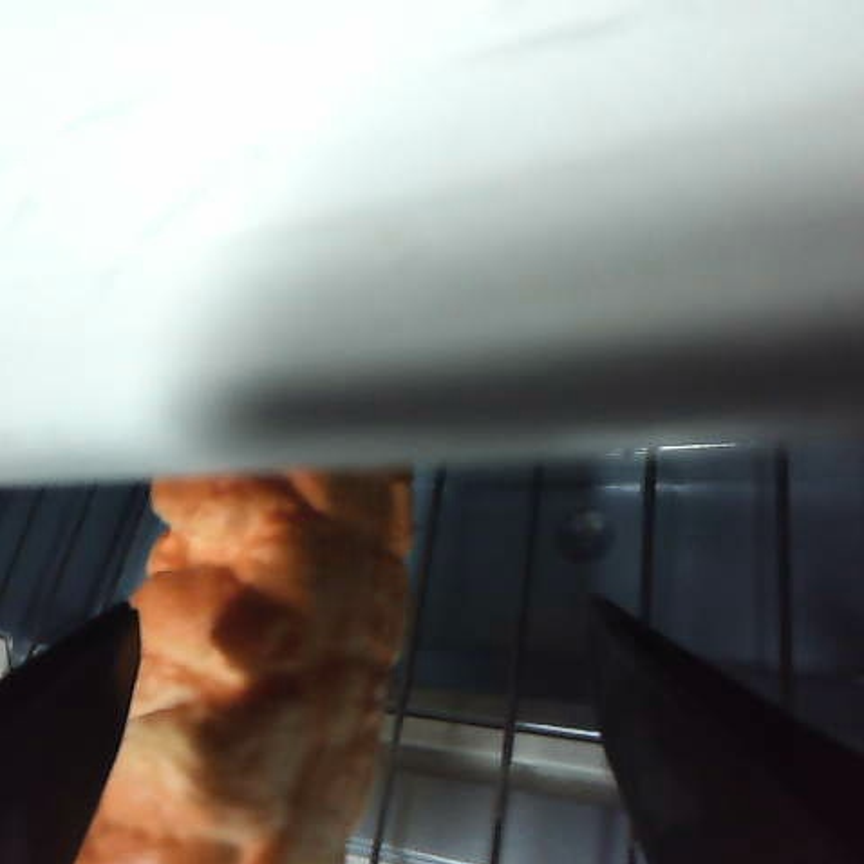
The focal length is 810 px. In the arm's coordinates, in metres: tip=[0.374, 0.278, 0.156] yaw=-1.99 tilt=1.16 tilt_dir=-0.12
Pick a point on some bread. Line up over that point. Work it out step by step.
Bread: pixel (270, 601)
Going straight down, the gripper lands at: (366, 627)
Gap right in the image ~ -0.017 m
Gap up in the image ~ 0.008 m
Image right, in the arm's axes = (cos(yaw), sin(yaw)) = (cos(-1.99), sin(-1.99)) = (-0.407, -0.913)
Image up, in the arm's axes = (-sin(yaw), cos(yaw)) = (0.913, -0.407)
Move = gap right * image right + gap up * image up = -0.017 * (-0.407, -0.913) + 0.008 * (0.913, -0.407) = (0.014, 0.012) m
Target = tip + move = (0.374, 0.278) + (0.014, 0.012) = (0.388, 0.290) m
Distance to move = sqrt(0.014**2 + 0.012**2) = 0.018 m
Lined up to begin with (within 0.02 m)? 0.018 < 0.02, so yes
